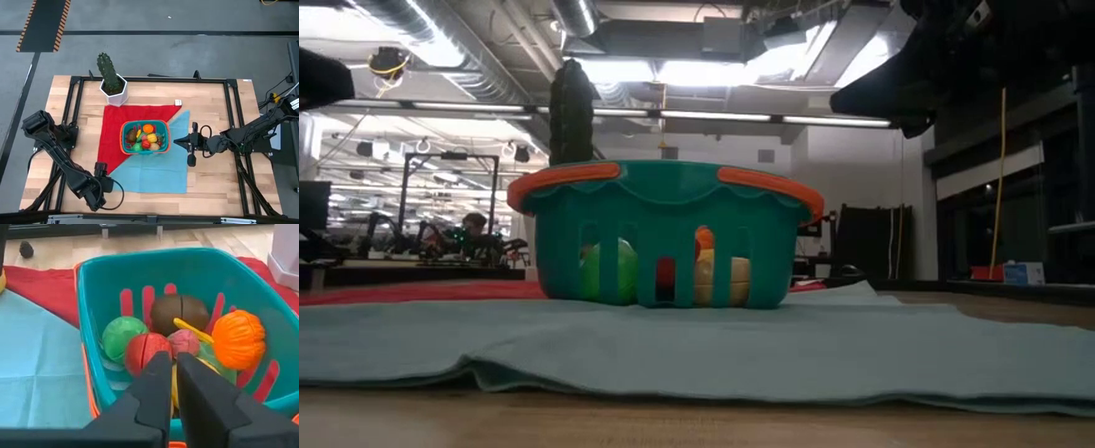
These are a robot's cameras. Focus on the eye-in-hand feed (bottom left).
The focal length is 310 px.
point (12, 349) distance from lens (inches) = 13.5
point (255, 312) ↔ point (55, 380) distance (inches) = 8.1
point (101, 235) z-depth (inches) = 23.3
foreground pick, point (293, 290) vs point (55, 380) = point (55, 380)
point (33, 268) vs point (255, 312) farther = point (33, 268)
